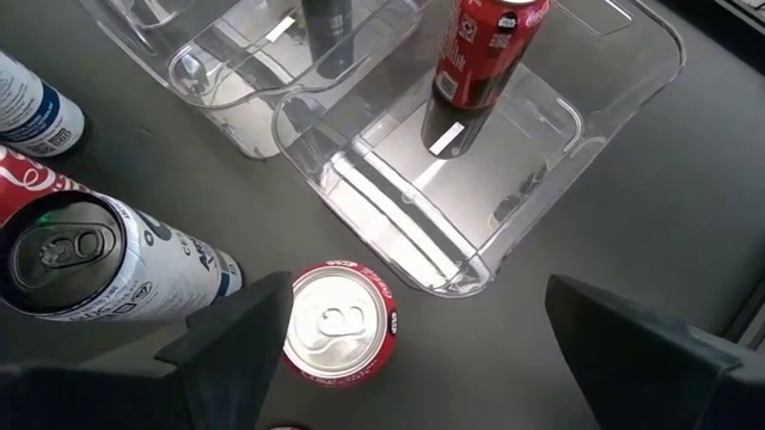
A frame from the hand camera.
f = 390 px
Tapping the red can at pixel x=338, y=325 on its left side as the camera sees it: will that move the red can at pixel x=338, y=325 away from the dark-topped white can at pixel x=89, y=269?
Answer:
yes
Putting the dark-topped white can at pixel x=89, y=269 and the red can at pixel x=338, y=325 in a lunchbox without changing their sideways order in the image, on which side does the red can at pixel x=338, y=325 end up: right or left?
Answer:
right
